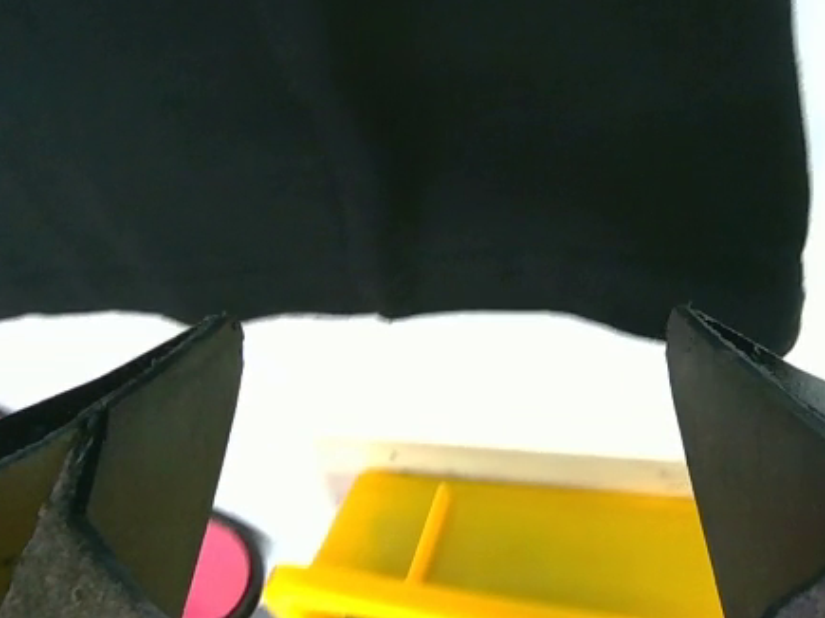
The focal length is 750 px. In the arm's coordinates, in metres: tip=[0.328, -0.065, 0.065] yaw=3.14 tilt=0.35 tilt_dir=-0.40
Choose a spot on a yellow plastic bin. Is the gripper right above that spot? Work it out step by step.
Yellow plastic bin: at (583, 577)
Going straight down, the gripper lands at: (519, 177)
Error right in the image ≈ 0.037 m
Error up in the image ≈ -0.135 m
Image right, in the arm's axes = (cos(yaw), sin(yaw)) = (cos(3.14), sin(3.14)) = (-1.000, 0.002)
Image up, in the arm's axes = (-sin(yaw), cos(yaw)) = (-0.002, -1.000)
Move = error right * image right + error up * image up = 0.037 * (-1.000, 0.002) + (-0.135) * (-0.002, -1.000) = (-0.037, 0.135) m
New position = tip + move = (0.328, -0.065) + (-0.037, 0.135) = (0.291, 0.070) m
Distance to move = sqrt((-0.037)^2 + 0.135^2) = 0.140 m
Lined up (within 0.02 m)? 0.140 >= 0.02, so no
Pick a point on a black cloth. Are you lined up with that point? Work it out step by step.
Black cloth: at (249, 46)
Going straight down, the gripper lands at: (519, 177)
Error right in the image ≈ -0.069 m
Error up in the image ≈ 0.025 m
Image right, in the arm's axes = (cos(yaw), sin(yaw)) = (cos(3.14), sin(3.14)) = (-1.000, 0.002)
Image up, in the arm's axes = (-sin(yaw), cos(yaw)) = (-0.002, -1.000)
Move = error right * image right + error up * image up = -0.069 * (-1.000, 0.002) + 0.025 * (-0.002, -1.000) = (0.069, -0.025) m
New position = tip + move = (0.328, -0.065) + (0.069, -0.025) = (0.397, -0.090) m
Distance to move = sqrt(0.069^2 + (-0.025)^2) = 0.073 m
Lined up (within 0.02 m)? 0.073 >= 0.02, so no
